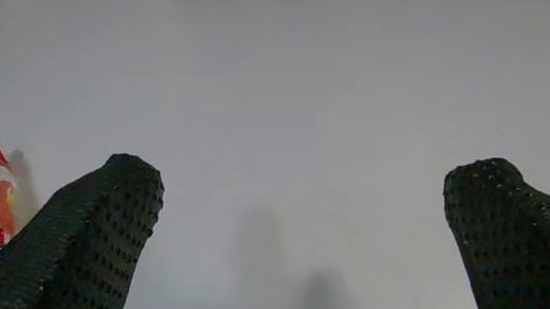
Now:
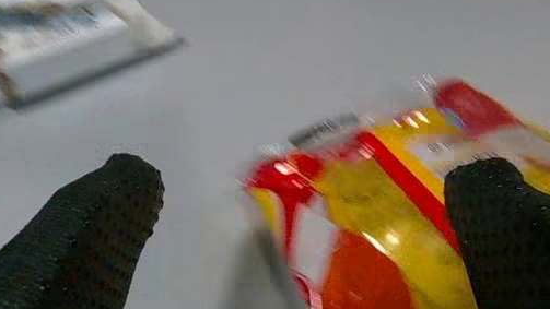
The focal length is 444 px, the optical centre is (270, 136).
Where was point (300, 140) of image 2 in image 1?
out of view
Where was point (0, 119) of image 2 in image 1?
out of view
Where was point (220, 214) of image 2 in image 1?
out of view
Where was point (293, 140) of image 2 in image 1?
out of view
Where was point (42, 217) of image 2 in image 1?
on the gripper
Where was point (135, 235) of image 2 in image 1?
on the gripper
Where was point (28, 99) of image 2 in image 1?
out of view
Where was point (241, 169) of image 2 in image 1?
out of view
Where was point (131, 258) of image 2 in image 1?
on the gripper
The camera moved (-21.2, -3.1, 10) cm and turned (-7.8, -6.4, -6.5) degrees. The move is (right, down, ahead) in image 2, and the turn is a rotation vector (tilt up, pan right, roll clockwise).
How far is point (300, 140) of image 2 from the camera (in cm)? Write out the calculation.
In image 1: out of view, so can't triangulate
Estimated depth ~ 19.1 cm
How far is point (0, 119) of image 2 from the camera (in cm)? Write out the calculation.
In image 1: out of view, so can't triangulate
Estimated depth ~ 22.5 cm
